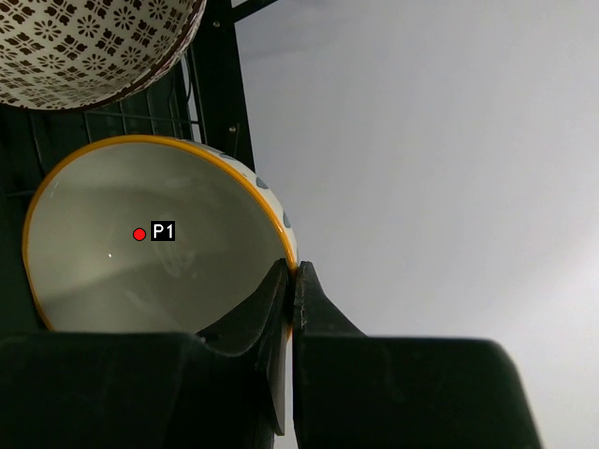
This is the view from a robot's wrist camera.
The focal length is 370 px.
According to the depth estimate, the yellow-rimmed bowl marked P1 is 17.1 centimetres from the camera.
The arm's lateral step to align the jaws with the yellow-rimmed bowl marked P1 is 7.3 centimetres to the left.
